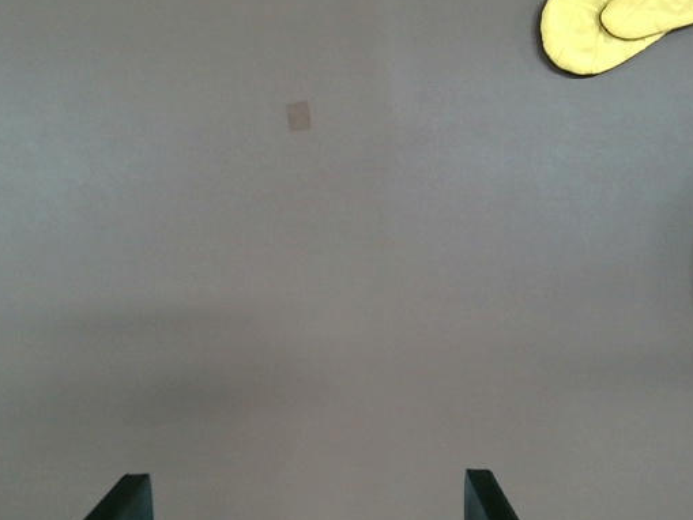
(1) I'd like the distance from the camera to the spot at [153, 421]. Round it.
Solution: Its depth is about 61 centimetres.
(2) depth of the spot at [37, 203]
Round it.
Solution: I'd estimate 59 centimetres.
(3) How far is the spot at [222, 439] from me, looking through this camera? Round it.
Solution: I'd estimate 61 centimetres.
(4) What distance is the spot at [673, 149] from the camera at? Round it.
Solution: That's 57 centimetres.
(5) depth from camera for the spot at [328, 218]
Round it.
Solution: Roughly 58 centimetres from the viewpoint.
